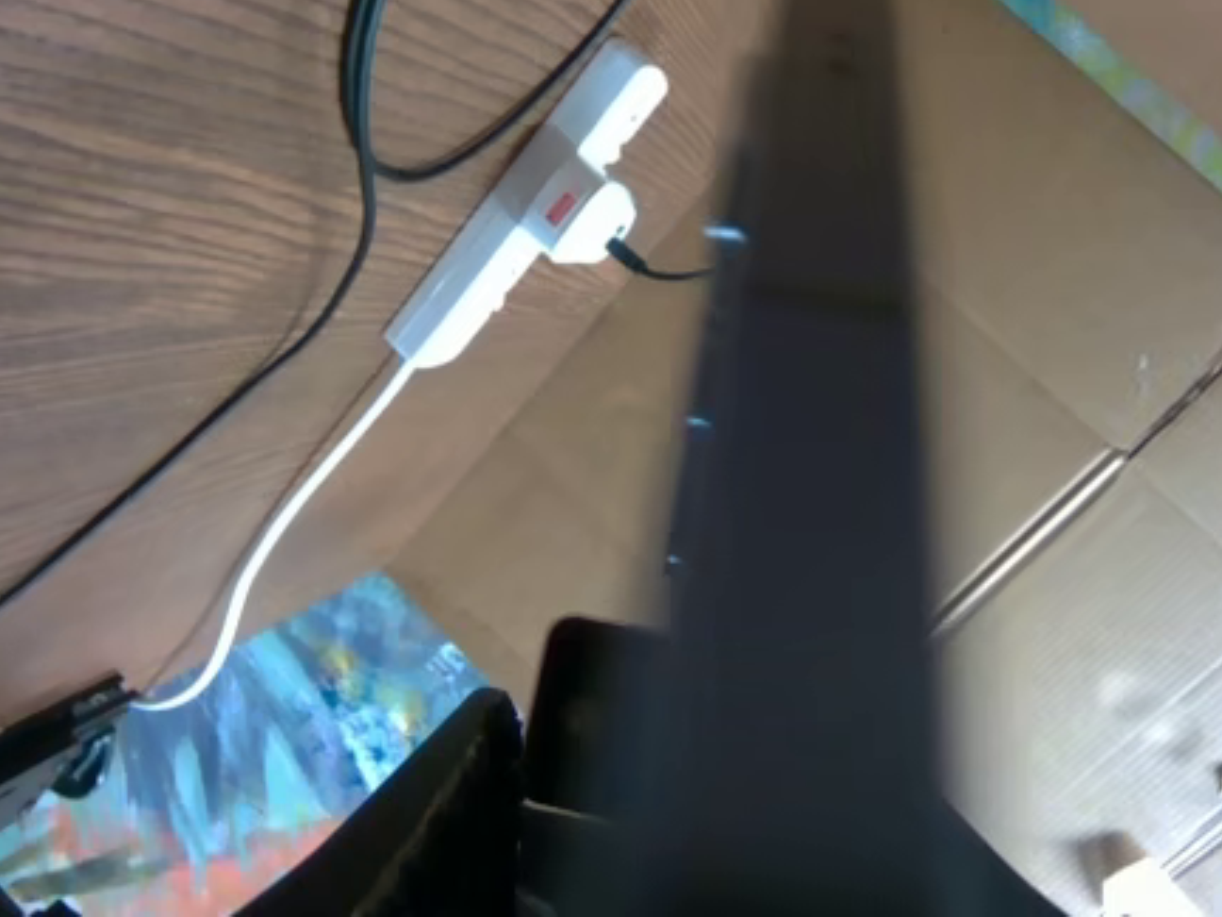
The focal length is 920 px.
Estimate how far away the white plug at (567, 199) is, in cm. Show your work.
Physical size ≈ 20.0 cm
Edges: (442, 363), (663, 76)
Apparent size = √((663 − 442)² + (363 − 76)²) = 362 px
Distance from the camera = focal length × physical size ÷ apparent size = 920 × 20.0 ÷ 362 = 50.8 cm
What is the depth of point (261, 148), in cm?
30.9
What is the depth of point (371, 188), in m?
0.345
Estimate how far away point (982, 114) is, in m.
0.790
